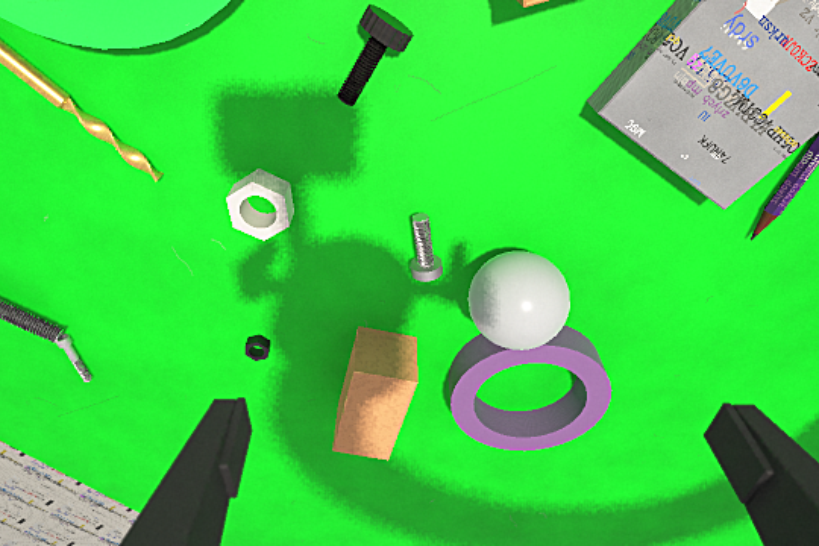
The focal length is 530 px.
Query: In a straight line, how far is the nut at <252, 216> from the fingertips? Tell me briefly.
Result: Around 229 mm, I'd say.
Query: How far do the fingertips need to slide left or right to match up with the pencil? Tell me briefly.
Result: For the pencil: 199 mm to the right.
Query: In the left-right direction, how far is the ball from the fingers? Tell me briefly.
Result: Something like 53 mm to the right.
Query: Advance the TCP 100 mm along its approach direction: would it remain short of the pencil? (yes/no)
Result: yes
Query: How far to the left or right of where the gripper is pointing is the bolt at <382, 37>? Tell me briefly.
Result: 19 mm to the left, roughly.
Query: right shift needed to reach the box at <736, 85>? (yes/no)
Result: yes
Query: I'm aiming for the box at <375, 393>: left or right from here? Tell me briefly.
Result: Pretty sure it's left.
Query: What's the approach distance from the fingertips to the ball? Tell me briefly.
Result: 147 mm ahead.
